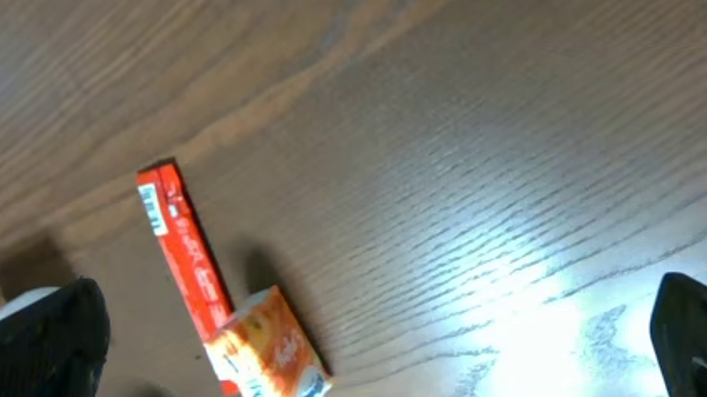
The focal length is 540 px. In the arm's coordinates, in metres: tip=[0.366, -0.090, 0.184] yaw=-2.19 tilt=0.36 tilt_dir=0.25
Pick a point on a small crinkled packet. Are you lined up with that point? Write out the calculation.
Small crinkled packet: at (262, 352)
Where the gripper would land: (478, 124)
Gap right in the picture ≈ -0.108 m
Gap up in the picture ≈ -0.126 m
Picture right, in the arm's axes = (cos(yaw), sin(yaw)) = (cos(-2.19), sin(-2.19)) = (-0.580, -0.814)
Picture up, in the arm's axes = (-sin(yaw), cos(yaw)) = (0.814, -0.580)
Move = gap right × picture right + gap up × picture up = -0.108 × (-0.580, -0.814) + (-0.126) × (0.814, -0.580) = (-0.040, 0.161) m
Target = tip + move = (0.366, -0.090) + (-0.040, 0.161) = (0.326, 0.071) m
Length of the move = √((-0.040)² + 0.161²) = 0.166 m
Lined up (within 0.02 m)? 0.166 ≥ 0.02, so no
